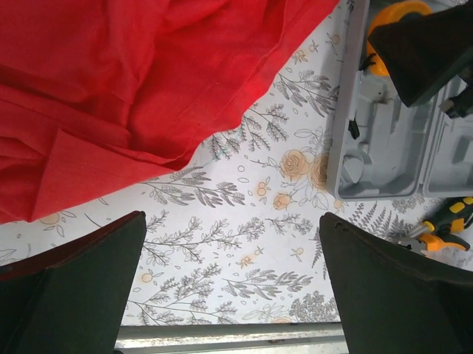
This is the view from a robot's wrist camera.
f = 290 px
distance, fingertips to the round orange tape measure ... 21.7 centimetres
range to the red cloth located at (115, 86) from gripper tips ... 11.2 centimetres
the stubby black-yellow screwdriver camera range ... 37.1 centimetres
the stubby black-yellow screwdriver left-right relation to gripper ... right
